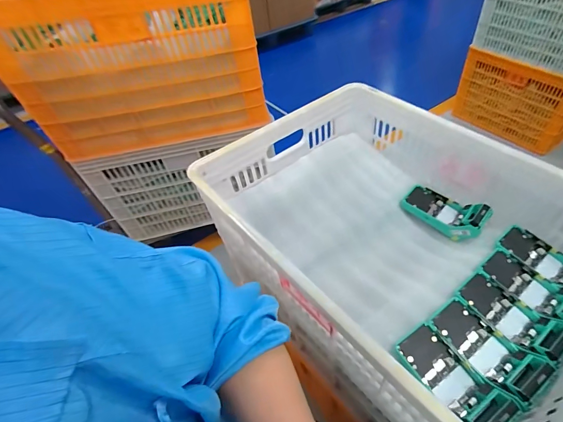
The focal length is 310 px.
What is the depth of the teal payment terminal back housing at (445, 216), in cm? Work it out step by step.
Opposite edges: (400, 202), (483, 226)
Real span: about 18.5 cm
Apparent span = sqrt((483 - 400)^2 + (226 - 202)^2) = 86 px
Distance from the camera = focal length * real span / apparent span = 310 * 18.5 / 86 = 66.7 cm
